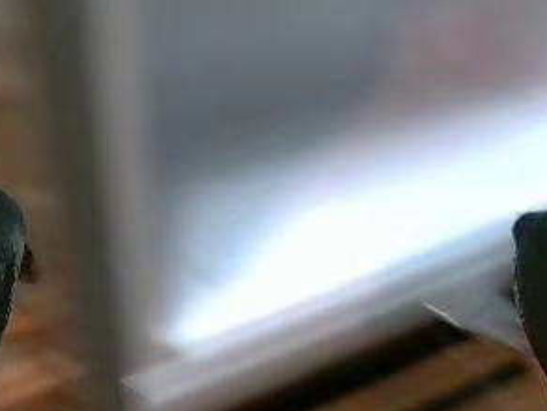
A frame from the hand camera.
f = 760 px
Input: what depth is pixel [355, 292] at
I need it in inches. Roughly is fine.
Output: Roughly 13in.
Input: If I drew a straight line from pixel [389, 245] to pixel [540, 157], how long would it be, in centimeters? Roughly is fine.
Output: It comes to 13cm.
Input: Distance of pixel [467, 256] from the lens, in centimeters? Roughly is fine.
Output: That's 37cm.
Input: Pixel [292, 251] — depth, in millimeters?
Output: Looks like 342mm.
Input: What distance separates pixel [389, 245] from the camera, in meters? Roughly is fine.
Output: Roughly 0.36m from the viewpoint.
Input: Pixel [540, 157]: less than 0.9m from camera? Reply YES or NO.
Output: YES.
